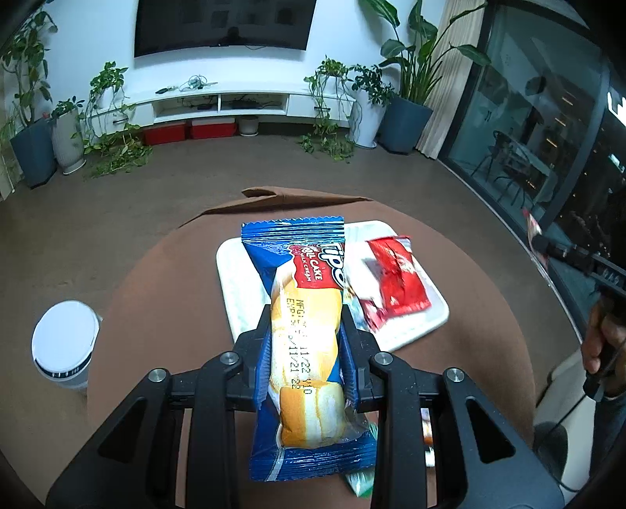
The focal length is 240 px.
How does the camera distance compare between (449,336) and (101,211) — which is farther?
(101,211)

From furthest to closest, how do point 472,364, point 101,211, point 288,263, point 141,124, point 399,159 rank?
point 399,159 > point 141,124 > point 101,211 > point 472,364 > point 288,263

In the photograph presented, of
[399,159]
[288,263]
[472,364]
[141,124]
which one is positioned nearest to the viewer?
[288,263]

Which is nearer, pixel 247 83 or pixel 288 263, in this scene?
pixel 288 263

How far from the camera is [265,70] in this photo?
1451 mm

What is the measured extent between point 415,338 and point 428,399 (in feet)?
0.864

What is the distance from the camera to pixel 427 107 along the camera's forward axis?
159.5 cm

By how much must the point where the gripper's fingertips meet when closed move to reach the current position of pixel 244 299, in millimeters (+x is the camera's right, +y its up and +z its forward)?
(-76, -23, 165)

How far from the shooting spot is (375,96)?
1.543 metres

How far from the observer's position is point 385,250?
34.4cm

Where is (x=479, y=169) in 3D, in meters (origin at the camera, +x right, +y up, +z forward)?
(1.858, 0.891, 1.975)

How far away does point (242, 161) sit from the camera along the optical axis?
1423mm

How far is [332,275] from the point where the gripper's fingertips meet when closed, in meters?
0.028

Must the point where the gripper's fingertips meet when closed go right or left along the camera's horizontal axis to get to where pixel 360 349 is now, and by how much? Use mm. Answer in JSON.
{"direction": "right", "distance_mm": 21}

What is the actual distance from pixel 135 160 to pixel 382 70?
209.1cm

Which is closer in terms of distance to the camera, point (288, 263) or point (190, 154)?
point (288, 263)

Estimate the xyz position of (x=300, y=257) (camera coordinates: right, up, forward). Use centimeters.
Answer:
(-0.3, -0.2, 13.6)

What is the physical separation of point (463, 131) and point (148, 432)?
2.903 meters

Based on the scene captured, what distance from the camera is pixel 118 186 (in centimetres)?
110.2

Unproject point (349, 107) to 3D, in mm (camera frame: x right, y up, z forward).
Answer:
(345, 1126, 1611)

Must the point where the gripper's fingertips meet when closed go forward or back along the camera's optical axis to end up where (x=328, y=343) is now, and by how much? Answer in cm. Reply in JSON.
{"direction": "back", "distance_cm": 3.4}

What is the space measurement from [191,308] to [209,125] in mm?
1682

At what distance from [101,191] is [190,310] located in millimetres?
1404

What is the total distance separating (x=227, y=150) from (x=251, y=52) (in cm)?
82.4

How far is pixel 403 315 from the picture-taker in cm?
32.0

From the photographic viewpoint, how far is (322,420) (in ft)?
0.254

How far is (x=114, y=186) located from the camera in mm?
1094
